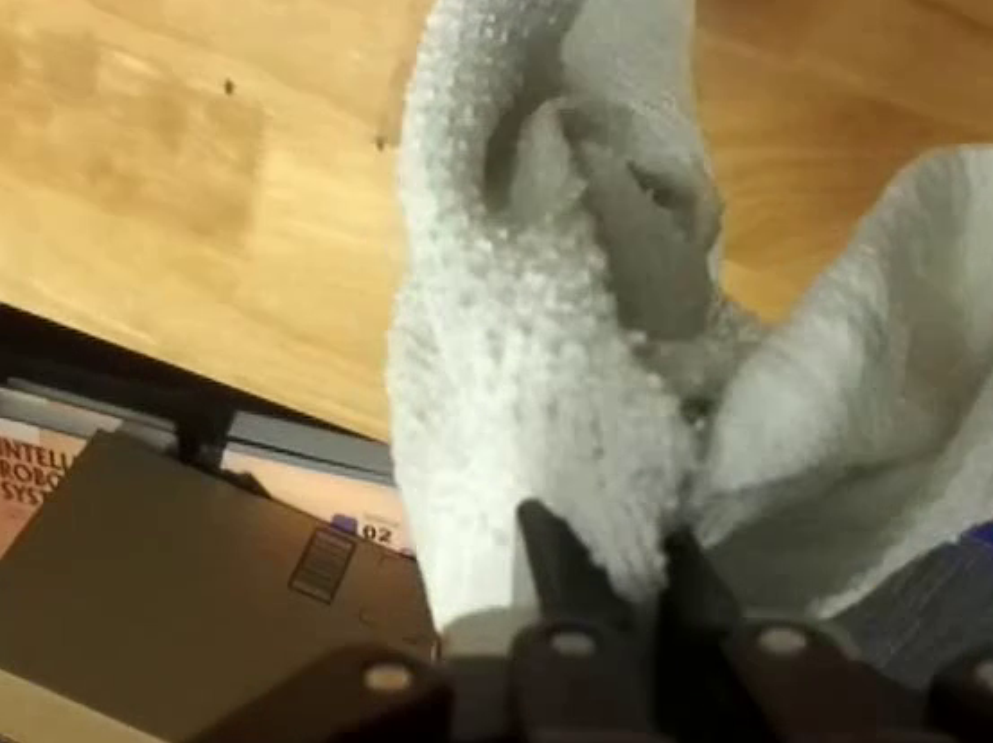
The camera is 0.470 m above the table.
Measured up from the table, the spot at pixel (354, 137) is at 0.000 m.
